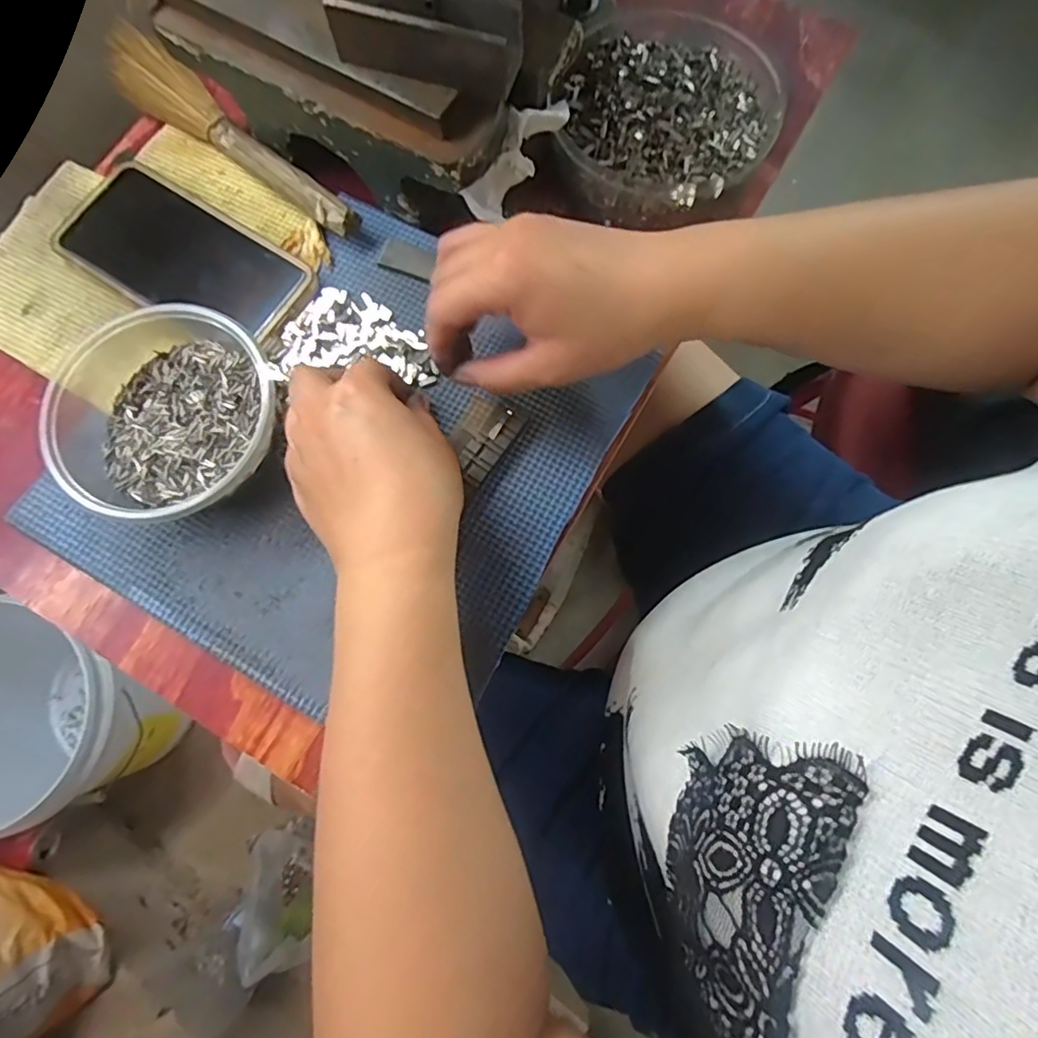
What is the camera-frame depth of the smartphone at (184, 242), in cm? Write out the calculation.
Opposite edges: (87, 201), (285, 323)
Real size parallel to the image plane ~ 14.2 cm
Size in pixels = sqrt((285 - 87)**2 + (323 - 201)**2) = 233 px
Focal length ~ 590 px
Distance = focal length * real size / size in pixels = 590 * 14.2 / 233 = 36.0 cm
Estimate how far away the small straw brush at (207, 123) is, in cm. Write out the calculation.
Opposite edges: (110, 34), (342, 236)
Real size parallel to the image plane ~ 19.6 cm
Size in pixels = sqrt((342 - 110)**2 + (236 - 34)**2) = 308 px
Distance = focal length * real size / size in pixels = 590 * 19.6 / 308 = 37.5 cm
